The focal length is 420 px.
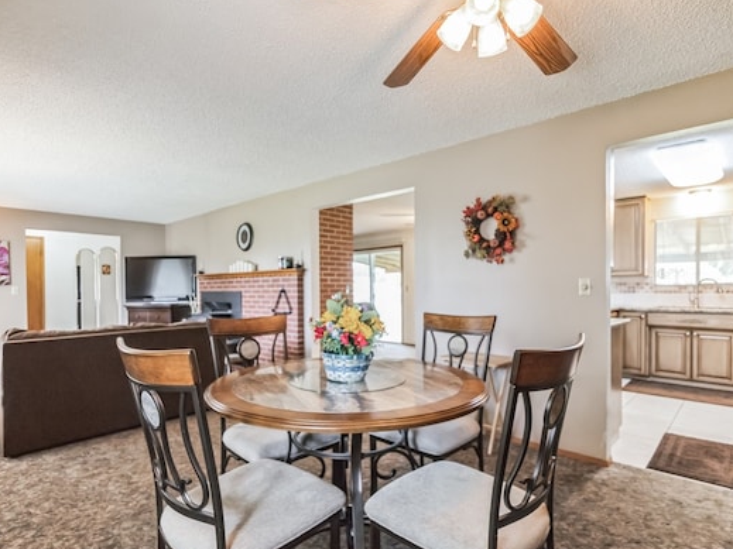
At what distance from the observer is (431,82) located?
7.80 feet

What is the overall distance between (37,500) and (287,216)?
3.55m

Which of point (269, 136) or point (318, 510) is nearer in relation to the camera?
point (318, 510)

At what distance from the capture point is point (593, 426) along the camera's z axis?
107 inches

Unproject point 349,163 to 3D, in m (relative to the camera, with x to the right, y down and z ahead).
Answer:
(-0.16, -1.06, 3.98)

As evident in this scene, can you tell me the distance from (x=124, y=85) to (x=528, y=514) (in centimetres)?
280

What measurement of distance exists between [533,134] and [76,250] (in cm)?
801

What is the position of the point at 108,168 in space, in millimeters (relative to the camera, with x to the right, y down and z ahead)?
(-2509, -1026, 4083)

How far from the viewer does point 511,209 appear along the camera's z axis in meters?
3.12

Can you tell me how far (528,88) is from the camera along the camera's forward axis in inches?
96.4

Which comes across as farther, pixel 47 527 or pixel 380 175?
pixel 380 175

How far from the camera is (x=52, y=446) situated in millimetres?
2973

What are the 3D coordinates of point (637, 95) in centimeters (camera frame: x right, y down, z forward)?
(166, -110, 257)

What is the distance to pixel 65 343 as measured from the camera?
9.97 feet

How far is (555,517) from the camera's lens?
6.67ft

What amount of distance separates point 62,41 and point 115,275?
6.72m

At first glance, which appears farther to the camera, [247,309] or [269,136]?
[247,309]

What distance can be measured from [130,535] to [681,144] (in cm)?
434

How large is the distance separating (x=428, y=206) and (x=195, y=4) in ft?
7.79

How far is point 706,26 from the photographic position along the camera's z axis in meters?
1.87

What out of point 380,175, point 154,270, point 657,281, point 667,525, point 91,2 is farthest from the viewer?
point 154,270

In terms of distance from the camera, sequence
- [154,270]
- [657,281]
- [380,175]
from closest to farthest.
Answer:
[380,175] < [657,281] < [154,270]

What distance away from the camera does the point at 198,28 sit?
185 centimetres
